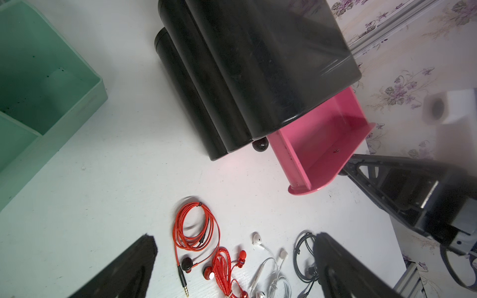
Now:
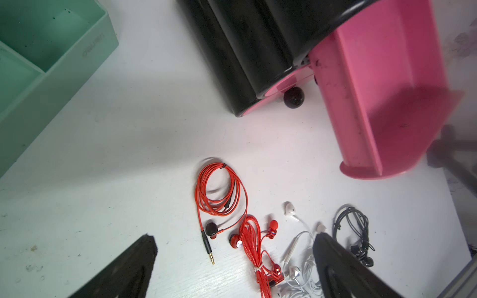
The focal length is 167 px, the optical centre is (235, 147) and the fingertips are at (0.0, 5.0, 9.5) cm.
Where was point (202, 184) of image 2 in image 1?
[180, 223]
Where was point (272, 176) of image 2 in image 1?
[242, 210]
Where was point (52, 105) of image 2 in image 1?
[42, 159]
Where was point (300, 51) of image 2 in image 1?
[257, 136]
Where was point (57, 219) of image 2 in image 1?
[38, 267]
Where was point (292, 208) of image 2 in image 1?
[258, 238]
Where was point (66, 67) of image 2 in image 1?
[61, 127]
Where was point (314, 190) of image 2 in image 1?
[278, 219]
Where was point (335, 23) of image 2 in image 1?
[279, 126]
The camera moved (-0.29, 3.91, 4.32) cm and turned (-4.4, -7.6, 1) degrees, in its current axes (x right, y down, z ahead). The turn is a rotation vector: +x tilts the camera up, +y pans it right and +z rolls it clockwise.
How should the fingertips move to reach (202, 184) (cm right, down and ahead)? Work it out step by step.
Match in image 1: (180, 223)
Lens distortion: small, but non-square pixels can throw off triangulation
Depth ≈ 20.9 cm
Right of the camera ≈ -4.1 cm
Down from the camera ≈ 4.4 cm
Offset = (right, down, depth) - fingertips = (-4.1, 4.4, 20.9) - (0.0, 5.0, 9.5) = (-4.1, -0.6, 11.4) cm
Would closing now pinch that exact spot? no
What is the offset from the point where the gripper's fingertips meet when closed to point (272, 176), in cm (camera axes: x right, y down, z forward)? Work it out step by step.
Match in image 1: (242, 210)
Lens distortion: small, but non-square pixels can throw off triangulation
Depth ≈ 25.7 cm
Right of the camera ≈ 5.6 cm
Down from the camera ≈ 4.3 cm
Offset = (right, down, depth) - fingertips = (5.6, 4.3, 25.7) - (0.0, 5.0, 9.5) = (5.6, -0.7, 16.2) cm
Would closing now pinch that exact spot? no
